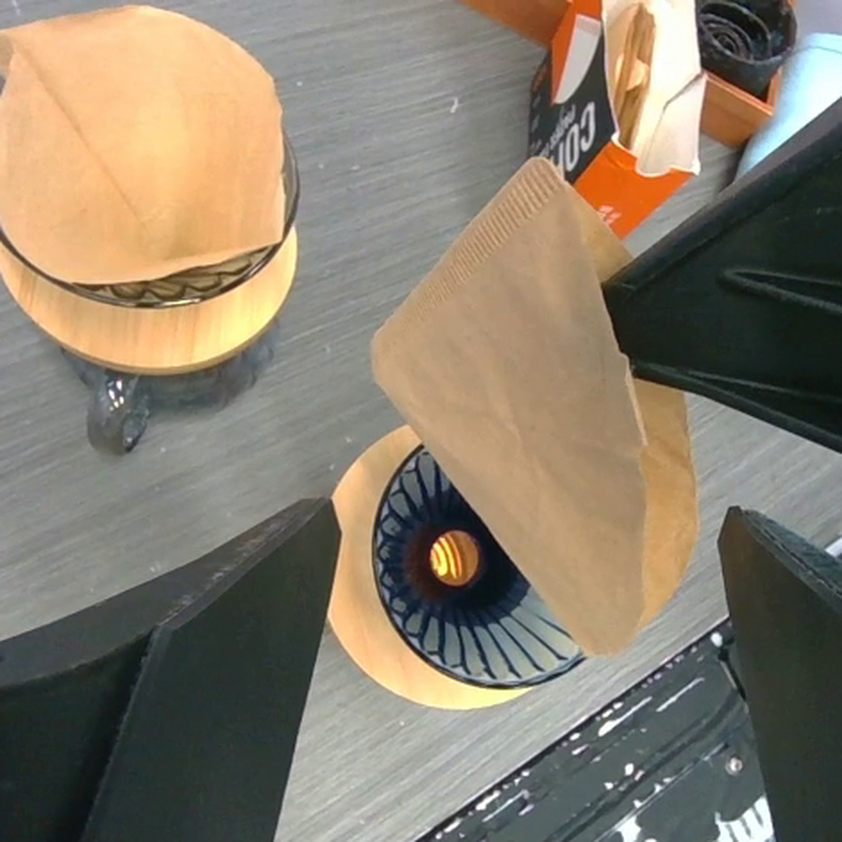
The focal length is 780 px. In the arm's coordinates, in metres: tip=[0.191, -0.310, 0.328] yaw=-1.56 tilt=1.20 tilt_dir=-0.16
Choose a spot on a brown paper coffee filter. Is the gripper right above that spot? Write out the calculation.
Brown paper coffee filter: pixel (555, 438)
Where the gripper would land: (361, 597)
Error right in the picture ≈ 0.011 m
Error up in the picture ≈ 0.022 m
Picture right, in the arm's axes = (cos(yaw), sin(yaw)) = (cos(-1.56), sin(-1.56)) = (0.011, -1.000)
Picture up, in the arm's axes = (-sin(yaw), cos(yaw)) = (1.000, 0.011)
Move = error right × picture right + error up × picture up = 0.011 × (0.011, -1.000) + 0.022 × (1.000, 0.011) = (0.022, -0.011) m
Target = tip + move = (0.191, -0.310) + (0.022, -0.011) = (0.213, -0.321) m
Length of the move = √(0.022² + (-0.011)²) = 0.025 m
Lined up (within 0.02 m)? 0.025 ≥ 0.02, so no
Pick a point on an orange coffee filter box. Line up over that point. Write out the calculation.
Orange coffee filter box: pixel (617, 84)
Where the gripper would land: (361, 597)
Error right in the picture ≈ 0.135 m
Error up in the picture ≈ 0.303 m
Picture right, in the arm's axes = (cos(yaw), sin(yaw)) = (cos(-1.56), sin(-1.56)) = (0.011, -1.000)
Picture up, in the arm's axes = (-sin(yaw), cos(yaw)) = (1.000, 0.011)
Move = error right × picture right + error up × picture up = 0.135 × (0.011, -1.000) + 0.303 × (1.000, 0.011) = (0.304, -0.132) m
Target = tip + move = (0.191, -0.310) + (0.304, -0.132) = (0.495, -0.442) m
Length of the move = √(0.304² + (-0.132)²) = 0.331 m
Lined up before moving (within 0.02 m)? 0.331 ≥ 0.02, so no
